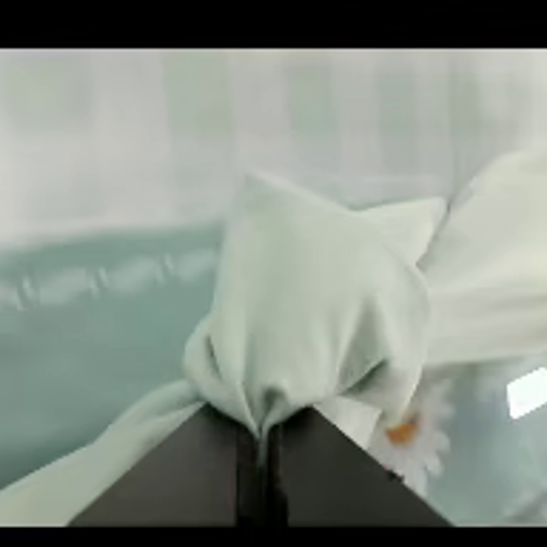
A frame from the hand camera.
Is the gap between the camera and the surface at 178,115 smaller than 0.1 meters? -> No
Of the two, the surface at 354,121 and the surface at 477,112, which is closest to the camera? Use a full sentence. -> Between the surface at 354,121 and the surface at 477,112, the lens is nearest to the surface at 354,121.
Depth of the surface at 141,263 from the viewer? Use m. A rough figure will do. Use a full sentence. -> The range from the camera to the surface at 141,263 is 0.32 meters.
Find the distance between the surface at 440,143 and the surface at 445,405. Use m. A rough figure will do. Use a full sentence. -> The estimated distance from the surface at 445,405 to the surface at 440,143 is 0.19 meters.
